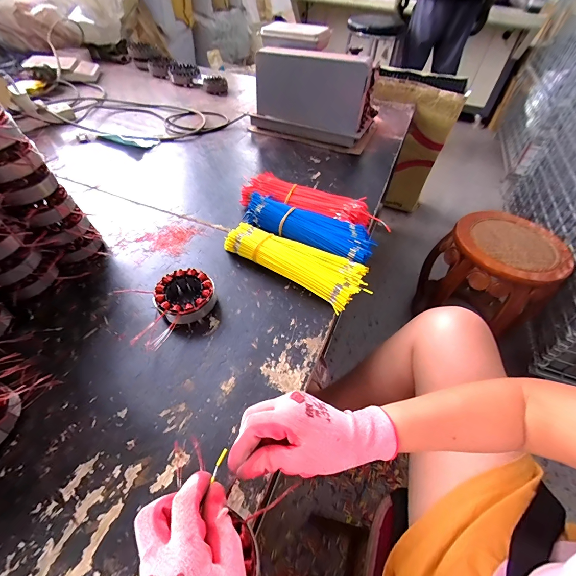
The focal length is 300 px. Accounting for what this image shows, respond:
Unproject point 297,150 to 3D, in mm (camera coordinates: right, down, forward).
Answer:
(26, -377, 831)

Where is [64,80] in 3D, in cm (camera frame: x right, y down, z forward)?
(-75.0, -69.7, 101.9)

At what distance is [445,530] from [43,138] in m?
1.182

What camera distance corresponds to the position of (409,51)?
1805 millimetres

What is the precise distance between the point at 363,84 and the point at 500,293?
0.673 metres

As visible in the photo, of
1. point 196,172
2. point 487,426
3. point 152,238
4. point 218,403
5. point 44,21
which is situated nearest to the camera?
point 487,426

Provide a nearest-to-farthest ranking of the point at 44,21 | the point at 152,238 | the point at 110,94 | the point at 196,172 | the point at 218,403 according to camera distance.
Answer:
the point at 218,403 < the point at 152,238 < the point at 196,172 < the point at 110,94 < the point at 44,21

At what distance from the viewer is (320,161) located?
2.613 ft

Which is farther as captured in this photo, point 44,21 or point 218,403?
point 44,21

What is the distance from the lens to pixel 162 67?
3.767 ft

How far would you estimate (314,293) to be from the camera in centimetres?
49.4

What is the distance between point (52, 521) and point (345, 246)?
1.645ft

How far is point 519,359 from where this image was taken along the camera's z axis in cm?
100.8

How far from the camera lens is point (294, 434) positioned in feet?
0.886

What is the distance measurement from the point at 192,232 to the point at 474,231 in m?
0.835

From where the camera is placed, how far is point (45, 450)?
341 millimetres

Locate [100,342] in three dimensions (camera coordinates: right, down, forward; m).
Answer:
(-0.268, 0.078, 0.433)

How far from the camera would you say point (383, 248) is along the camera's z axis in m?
1.404

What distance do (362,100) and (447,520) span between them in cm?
86.1

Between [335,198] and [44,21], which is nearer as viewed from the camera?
[335,198]

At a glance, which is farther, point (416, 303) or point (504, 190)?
point (504, 190)

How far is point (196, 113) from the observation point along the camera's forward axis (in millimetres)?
935

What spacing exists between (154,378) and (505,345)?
1.100 metres
